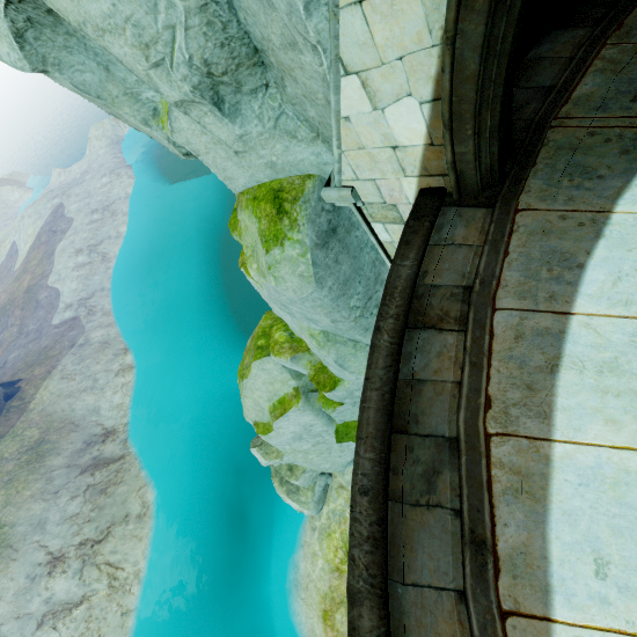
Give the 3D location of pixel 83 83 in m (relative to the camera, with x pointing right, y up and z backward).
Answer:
(-2.93, 2.94, -4.49)

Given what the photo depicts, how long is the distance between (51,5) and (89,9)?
0.42 m

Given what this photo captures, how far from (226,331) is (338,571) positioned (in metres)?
20.0

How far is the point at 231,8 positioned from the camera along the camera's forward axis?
3.15 metres

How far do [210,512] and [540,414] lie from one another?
84.9 feet

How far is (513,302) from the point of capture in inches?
117

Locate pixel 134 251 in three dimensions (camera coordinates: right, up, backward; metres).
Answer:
(-20.77, 7.61, -41.48)

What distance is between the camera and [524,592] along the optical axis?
224 centimetres

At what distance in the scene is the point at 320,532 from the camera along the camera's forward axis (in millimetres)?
17465

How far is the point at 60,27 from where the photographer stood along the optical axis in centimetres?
389

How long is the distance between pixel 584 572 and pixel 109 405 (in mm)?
32380

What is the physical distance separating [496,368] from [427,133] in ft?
6.73

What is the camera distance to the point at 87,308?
3690 cm

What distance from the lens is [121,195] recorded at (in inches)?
1864

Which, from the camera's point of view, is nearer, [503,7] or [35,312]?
[503,7]

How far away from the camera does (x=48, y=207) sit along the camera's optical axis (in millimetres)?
50299

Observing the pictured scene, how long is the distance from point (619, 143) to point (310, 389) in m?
10.6

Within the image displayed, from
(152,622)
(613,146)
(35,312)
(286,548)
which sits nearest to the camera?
(613,146)

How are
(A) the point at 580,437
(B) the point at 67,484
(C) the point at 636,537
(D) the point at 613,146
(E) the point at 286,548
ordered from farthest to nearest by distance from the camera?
(B) the point at 67,484 > (E) the point at 286,548 > (D) the point at 613,146 > (A) the point at 580,437 > (C) the point at 636,537

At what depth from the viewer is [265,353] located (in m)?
11.7

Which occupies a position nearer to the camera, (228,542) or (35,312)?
(228,542)

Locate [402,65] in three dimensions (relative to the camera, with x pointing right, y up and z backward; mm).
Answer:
(624, 1887, -2684)
